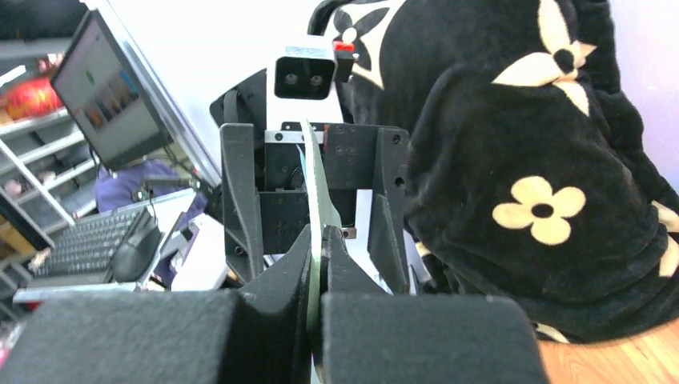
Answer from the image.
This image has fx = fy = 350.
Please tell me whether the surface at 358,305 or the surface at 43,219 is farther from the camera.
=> the surface at 43,219
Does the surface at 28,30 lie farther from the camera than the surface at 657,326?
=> yep
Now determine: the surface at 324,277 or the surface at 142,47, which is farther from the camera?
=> the surface at 142,47
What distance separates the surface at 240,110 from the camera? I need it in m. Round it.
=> 0.30 metres
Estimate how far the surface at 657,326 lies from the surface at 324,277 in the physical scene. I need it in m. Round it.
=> 0.60 metres
